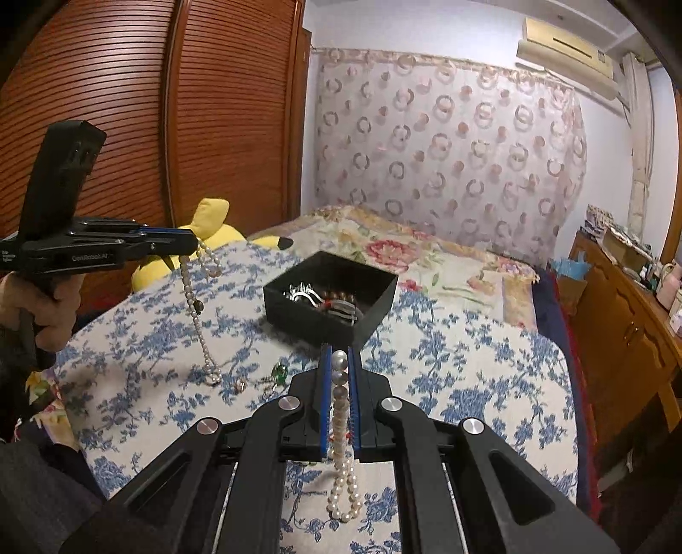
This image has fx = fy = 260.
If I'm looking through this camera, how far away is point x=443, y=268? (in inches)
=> approximately 44.3 inches
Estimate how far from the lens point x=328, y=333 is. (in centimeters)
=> approximately 28.1 centimeters
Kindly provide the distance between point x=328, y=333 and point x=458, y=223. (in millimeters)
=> approximately 1998 millimeters
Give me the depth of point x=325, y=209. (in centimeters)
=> approximately 148.7 centimeters
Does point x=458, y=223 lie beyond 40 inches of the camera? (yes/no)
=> yes
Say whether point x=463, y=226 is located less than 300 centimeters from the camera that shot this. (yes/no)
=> yes
